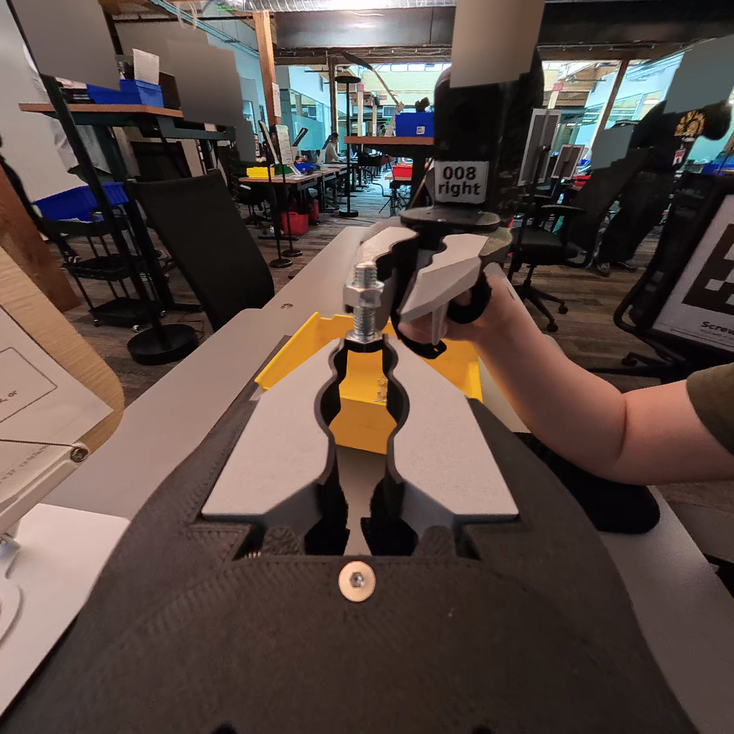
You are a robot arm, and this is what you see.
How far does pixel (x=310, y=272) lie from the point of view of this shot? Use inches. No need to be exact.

The camera is 45 inches from pixel (x=310, y=272).

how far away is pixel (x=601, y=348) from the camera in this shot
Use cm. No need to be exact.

Around 202 centimeters.

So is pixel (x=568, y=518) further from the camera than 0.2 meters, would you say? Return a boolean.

false

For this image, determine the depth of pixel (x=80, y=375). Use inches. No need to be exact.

That's 11 inches.

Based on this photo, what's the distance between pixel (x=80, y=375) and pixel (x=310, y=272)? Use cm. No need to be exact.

Somewhere around 95 centimeters.

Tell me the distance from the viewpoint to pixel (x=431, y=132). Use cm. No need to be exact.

It's 159 centimeters away.

